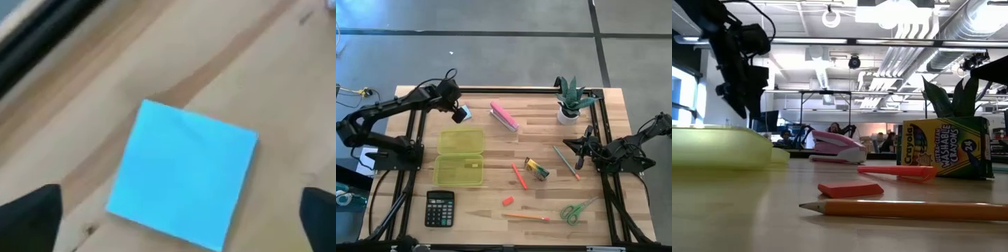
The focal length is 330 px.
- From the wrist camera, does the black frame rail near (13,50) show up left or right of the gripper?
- left
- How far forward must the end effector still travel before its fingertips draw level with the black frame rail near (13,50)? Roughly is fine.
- about 14cm
